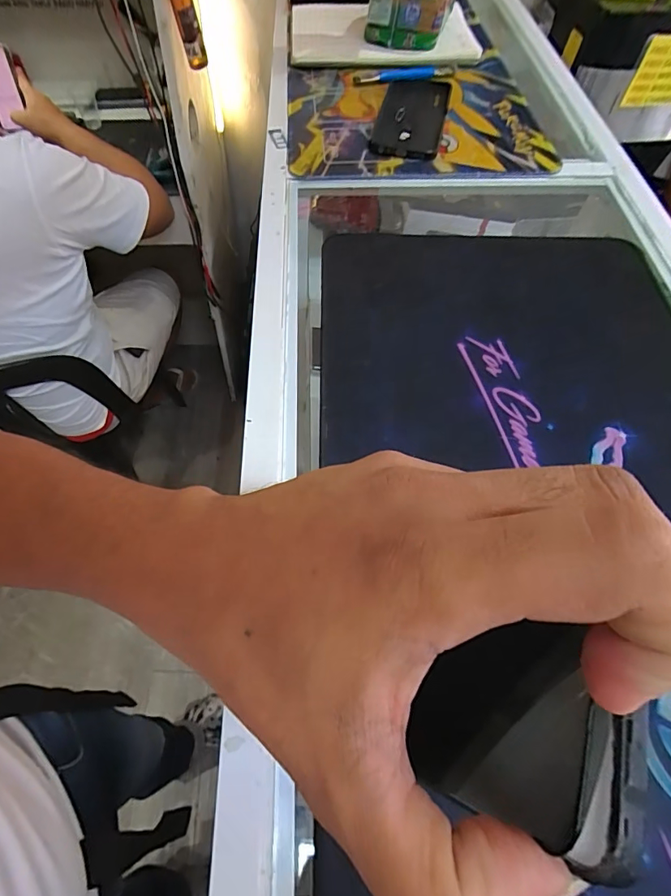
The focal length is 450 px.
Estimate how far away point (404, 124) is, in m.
0.55
